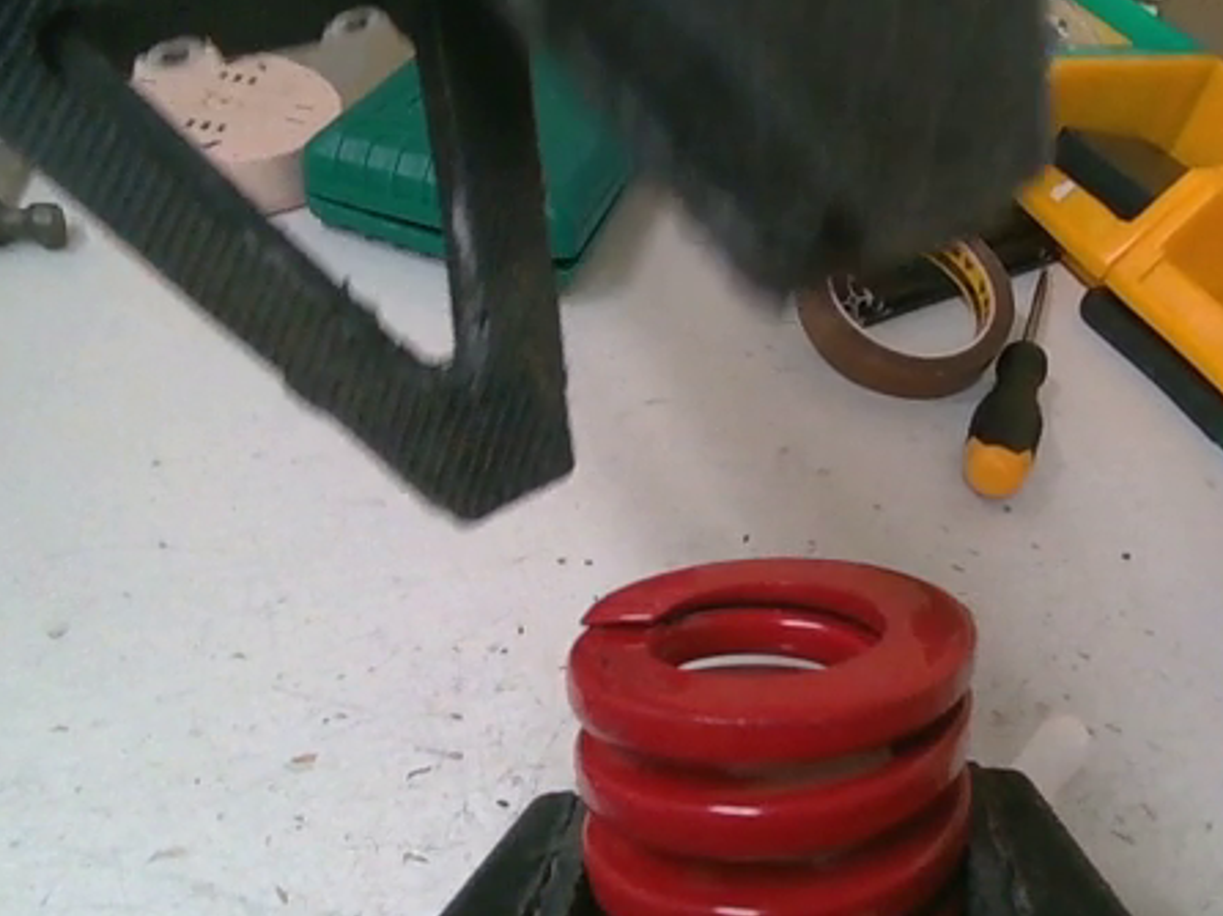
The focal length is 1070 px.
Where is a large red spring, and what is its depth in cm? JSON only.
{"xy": [774, 785], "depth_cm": 7.6}
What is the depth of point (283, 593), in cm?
33.3
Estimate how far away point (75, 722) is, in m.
0.290
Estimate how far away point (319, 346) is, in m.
0.115
